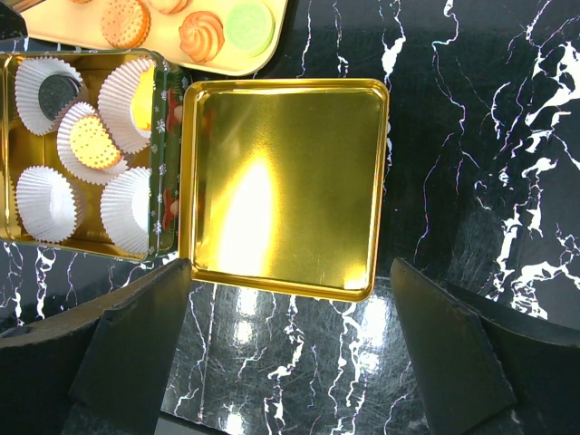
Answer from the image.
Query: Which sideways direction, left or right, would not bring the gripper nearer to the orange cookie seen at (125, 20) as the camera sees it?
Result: Right
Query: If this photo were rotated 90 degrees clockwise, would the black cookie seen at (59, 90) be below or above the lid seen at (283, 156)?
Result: Above
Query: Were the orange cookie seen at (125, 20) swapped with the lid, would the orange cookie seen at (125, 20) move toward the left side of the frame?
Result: No
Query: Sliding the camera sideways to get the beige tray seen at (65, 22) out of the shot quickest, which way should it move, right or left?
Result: Right
